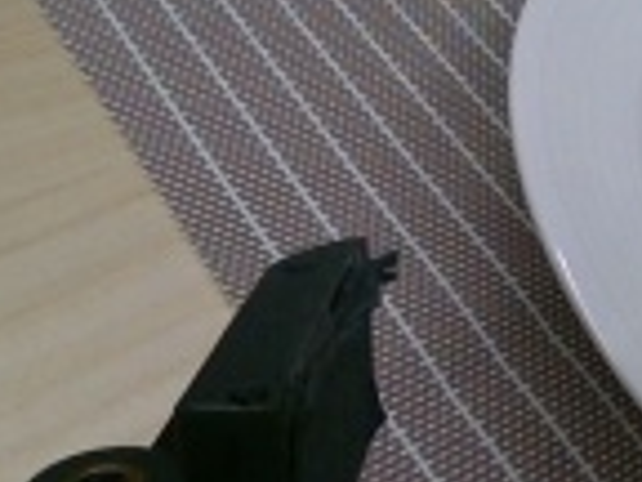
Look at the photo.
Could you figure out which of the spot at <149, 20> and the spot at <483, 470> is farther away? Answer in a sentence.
Between the spot at <149, 20> and the spot at <483, 470>, the object deeper in the scene is the spot at <149, 20>.

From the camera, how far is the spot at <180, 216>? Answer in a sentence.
Seen from the camera, the spot at <180, 216> lies at a depth of 8 inches.

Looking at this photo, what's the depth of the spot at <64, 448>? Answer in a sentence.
The spot at <64, 448> is at a depth of 7 inches.

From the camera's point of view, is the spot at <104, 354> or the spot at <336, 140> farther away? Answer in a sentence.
As for the spot at <336, 140> and the spot at <104, 354>, the farther away is the spot at <336, 140>.

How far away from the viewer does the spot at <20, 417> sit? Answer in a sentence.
The camera's distance to the spot at <20, 417> comes out to 7 inches.

